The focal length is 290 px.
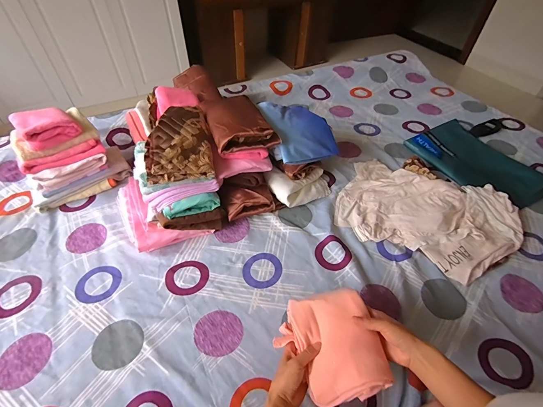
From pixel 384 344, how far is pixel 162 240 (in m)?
0.51

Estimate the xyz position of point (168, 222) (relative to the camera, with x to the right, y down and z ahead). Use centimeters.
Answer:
(-23.3, 4.3, 65.4)

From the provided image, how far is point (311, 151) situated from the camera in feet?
2.47

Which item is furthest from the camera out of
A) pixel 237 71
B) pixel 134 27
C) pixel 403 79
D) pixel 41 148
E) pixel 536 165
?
pixel 237 71

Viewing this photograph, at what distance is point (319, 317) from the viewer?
1.654ft

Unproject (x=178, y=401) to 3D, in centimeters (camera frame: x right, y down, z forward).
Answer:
(-16.3, 34.5, 50.5)

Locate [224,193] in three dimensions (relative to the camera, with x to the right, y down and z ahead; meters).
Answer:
(-0.122, -0.026, 0.753)

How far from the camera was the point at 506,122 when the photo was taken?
1.08 meters

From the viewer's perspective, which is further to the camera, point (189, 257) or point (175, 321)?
point (189, 257)

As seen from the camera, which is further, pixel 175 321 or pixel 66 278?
pixel 66 278

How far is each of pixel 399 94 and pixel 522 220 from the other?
70.0 centimetres

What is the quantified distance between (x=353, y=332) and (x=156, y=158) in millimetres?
516

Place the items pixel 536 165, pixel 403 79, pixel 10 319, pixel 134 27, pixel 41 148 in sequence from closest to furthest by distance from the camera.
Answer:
pixel 10 319
pixel 41 148
pixel 536 165
pixel 403 79
pixel 134 27

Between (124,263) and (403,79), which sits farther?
(403,79)

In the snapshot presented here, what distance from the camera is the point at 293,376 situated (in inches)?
17.30

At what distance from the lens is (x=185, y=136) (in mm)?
672

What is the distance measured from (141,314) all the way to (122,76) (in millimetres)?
1495

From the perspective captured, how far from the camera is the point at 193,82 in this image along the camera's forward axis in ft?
3.04

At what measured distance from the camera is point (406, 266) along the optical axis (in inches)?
26.80

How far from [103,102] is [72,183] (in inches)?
43.96

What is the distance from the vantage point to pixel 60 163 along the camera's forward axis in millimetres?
716

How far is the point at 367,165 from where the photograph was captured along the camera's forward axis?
0.92 meters

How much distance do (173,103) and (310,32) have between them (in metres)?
1.64
